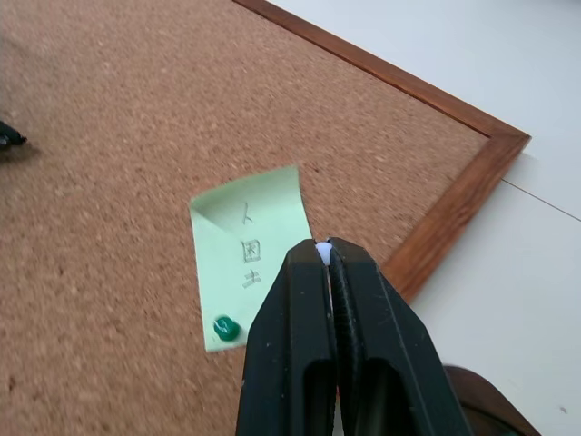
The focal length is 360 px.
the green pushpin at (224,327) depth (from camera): 13.1 cm
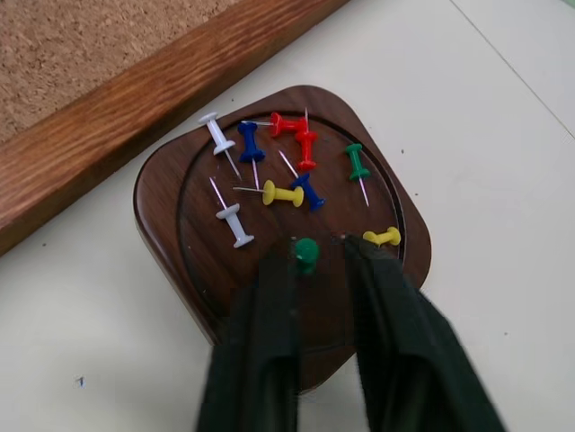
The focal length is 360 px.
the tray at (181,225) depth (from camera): 10.8 cm
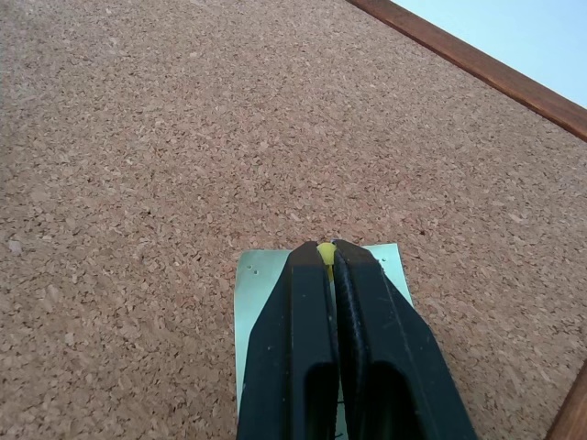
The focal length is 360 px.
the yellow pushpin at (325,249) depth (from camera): 9.6 cm
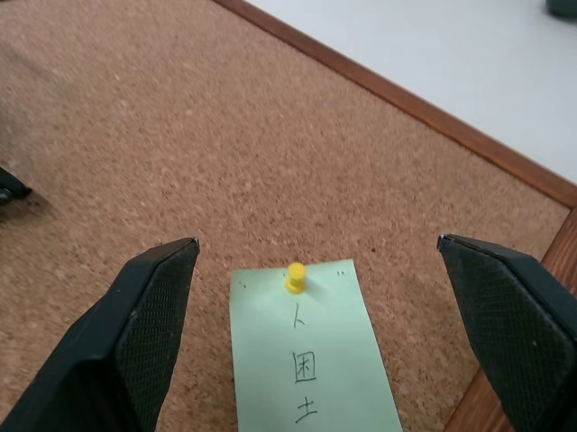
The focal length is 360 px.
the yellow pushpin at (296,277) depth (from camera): 12.7 cm
